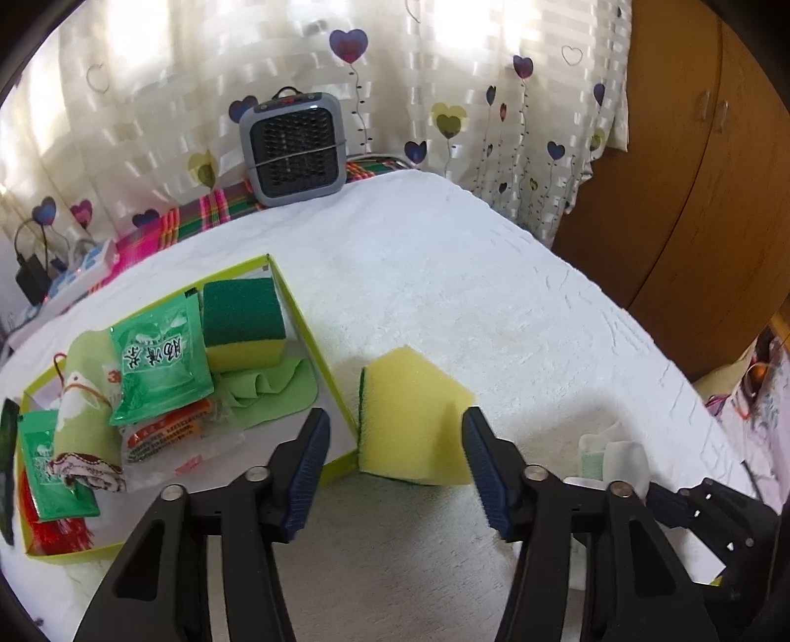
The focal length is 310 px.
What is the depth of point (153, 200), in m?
0.316
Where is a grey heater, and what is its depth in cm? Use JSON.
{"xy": [292, 137], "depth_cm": 26.8}
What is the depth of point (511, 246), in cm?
27.2
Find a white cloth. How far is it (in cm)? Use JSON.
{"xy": [390, 261], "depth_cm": 24.4}
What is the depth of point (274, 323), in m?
0.161
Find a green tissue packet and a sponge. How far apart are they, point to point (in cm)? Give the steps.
Green tissue packet: pixel (166, 375), depth ≈ 13.2 cm
Sponge: pixel (413, 406), depth ≈ 11.3 cm
Difference in the image plane ≈ 13.2 cm
Depth difference = 13.2 − 11.3 = 1.9 cm
Total distance = √(difference in the image plane² + depth difference²) = √(13.2² + 1.9²) = 13.3 cm
